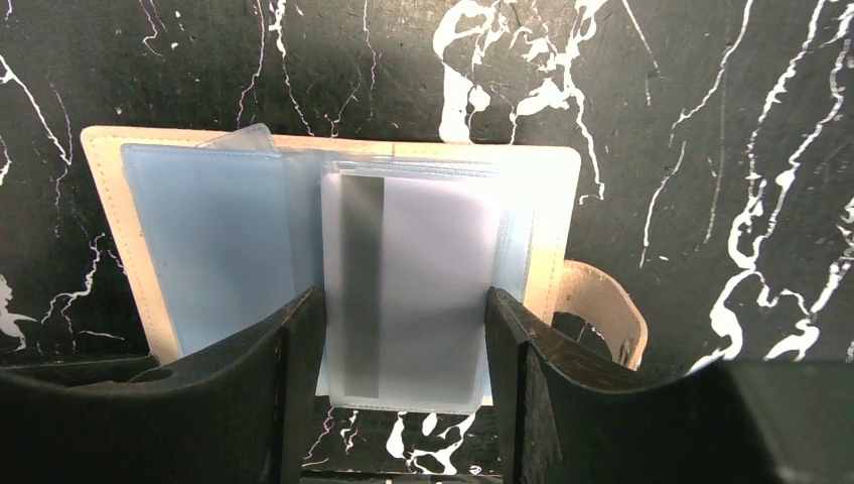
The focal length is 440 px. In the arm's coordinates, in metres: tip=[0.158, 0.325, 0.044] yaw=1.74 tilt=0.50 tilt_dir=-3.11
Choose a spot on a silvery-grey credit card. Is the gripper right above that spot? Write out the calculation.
Silvery-grey credit card: pixel (423, 263)
Going straight down, the gripper lands at: (404, 296)
Offset right in the picture ~ 0.006 m
Offset up in the picture ~ 0.012 m
Picture right, in the arm's axes = (cos(yaw), sin(yaw)) = (cos(1.74), sin(1.74)) = (-0.168, 0.986)
Picture up, in the arm's axes = (-sin(yaw), cos(yaw)) = (-0.986, -0.168)
Move = offset right * picture right + offset up * picture up = 0.006 * (-0.168, 0.986) + 0.012 * (-0.986, -0.168) = (-0.013, 0.004) m
Target = tip + move = (0.158, 0.325) + (-0.013, 0.004) = (0.145, 0.329) m
Distance to move = sqrt((-0.013)**2 + 0.004**2) = 0.014 m
Lined up (within 0.02 m)? 0.014 < 0.02, so yes
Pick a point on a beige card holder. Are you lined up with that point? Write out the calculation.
Beige card holder: pixel (549, 202)
Going straight down, the gripper lands at: (404, 296)
Offset right in the picture ~ 0.054 m
Offset up in the picture ~ 0.027 m
Picture right, in the arm's axes = (cos(yaw), sin(yaw)) = (cos(1.74), sin(1.74)) = (-0.168, 0.986)
Picture up, in the arm's axes = (-sin(yaw), cos(yaw)) = (-0.986, -0.168)
Move = offset right * picture right + offset up * picture up = 0.054 * (-0.168, 0.986) + 0.027 * (-0.986, -0.168) = (-0.036, 0.049) m
Target = tip + move = (0.158, 0.325) + (-0.036, 0.049) = (0.122, 0.374) m
Distance to move = sqrt((-0.036)**2 + 0.049**2) = 0.061 m
Lined up (within 0.02 m)? 0.061 >= 0.02, so no
